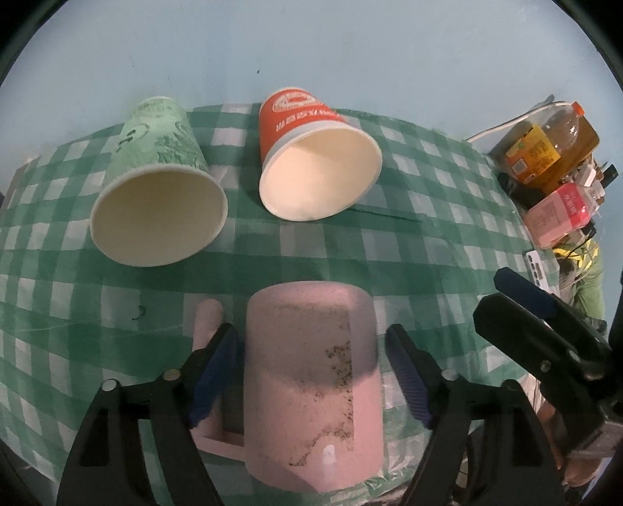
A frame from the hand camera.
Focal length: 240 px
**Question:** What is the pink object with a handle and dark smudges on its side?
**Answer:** It is a pink mug.

**Question:** Which has the larger distance to the camera, the spot at pixel (401, 405) or the red paper cup seen at (315, 155)? Return JSON.
**Answer:** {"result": "red paper cup seen at (315, 155)"}

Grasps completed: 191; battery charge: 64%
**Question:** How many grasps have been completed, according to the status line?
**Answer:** A total of 191 grasps have been completed.

**Question:** closest to cam between the pink mug seen at (311, 382) and the green checked tablecloth seen at (409, 241)? Return JSON.
**Answer:** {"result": "pink mug"}

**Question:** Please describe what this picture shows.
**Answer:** The picture shows a pink mug between the black jaws of a gripper, with two paper cups lying on a green and white checked tablecloth and several bottles off to the right.

**Question:** which is nearer, the spot at pixel (437, 128) or the spot at pixel (444, 346)
Return JSON.
**Answer:** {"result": "spot at pixel (444, 346)"}

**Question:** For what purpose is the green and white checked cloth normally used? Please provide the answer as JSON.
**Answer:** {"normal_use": "covering and protecting a table"}

